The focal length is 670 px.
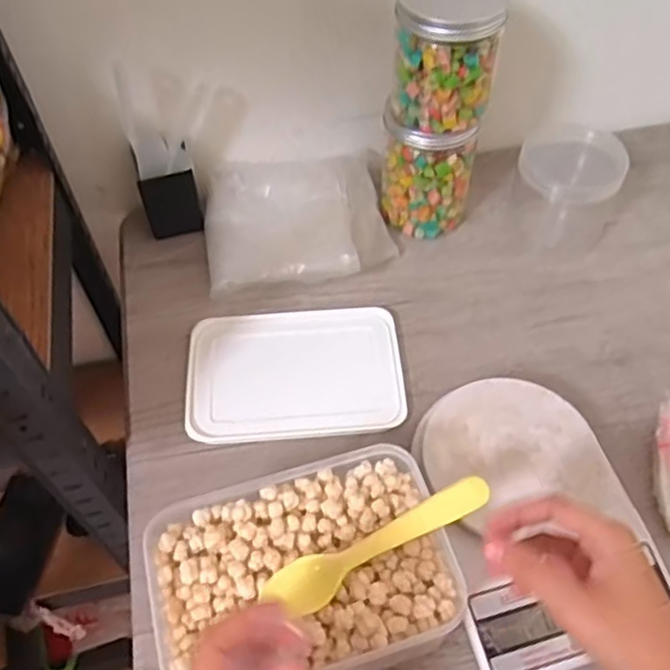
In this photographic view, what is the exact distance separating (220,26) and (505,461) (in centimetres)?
45.8

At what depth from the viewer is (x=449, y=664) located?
457 millimetres

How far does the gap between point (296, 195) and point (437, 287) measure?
0.170m

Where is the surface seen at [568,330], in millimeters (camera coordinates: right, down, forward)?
(219, -5, 627)

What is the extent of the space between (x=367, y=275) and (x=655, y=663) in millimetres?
427

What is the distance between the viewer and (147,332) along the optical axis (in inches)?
24.51

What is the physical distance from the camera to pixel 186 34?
0.617 meters

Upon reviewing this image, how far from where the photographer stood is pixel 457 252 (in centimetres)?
68.9

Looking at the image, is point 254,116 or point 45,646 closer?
point 254,116

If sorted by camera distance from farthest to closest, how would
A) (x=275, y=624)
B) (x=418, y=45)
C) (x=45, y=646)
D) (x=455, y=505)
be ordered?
(x=45, y=646), (x=418, y=45), (x=455, y=505), (x=275, y=624)

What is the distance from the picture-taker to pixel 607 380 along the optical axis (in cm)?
59.0

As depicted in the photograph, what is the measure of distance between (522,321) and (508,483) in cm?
19.1

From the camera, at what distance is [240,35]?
0.622m

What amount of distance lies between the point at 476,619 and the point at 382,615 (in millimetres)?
91

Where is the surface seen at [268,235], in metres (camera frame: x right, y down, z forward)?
(-0.066, -0.099, 0.666)

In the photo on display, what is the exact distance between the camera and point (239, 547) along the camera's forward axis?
422 millimetres

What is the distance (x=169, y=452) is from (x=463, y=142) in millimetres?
373

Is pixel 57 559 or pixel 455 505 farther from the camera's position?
pixel 57 559

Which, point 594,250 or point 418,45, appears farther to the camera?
point 594,250

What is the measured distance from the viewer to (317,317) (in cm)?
63.4

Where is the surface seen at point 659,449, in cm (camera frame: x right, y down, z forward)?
(25.6, 9.0, 52.7)

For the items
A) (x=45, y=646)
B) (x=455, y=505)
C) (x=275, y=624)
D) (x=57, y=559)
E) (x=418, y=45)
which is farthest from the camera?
(x=45, y=646)

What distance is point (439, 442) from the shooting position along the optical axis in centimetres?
51.9
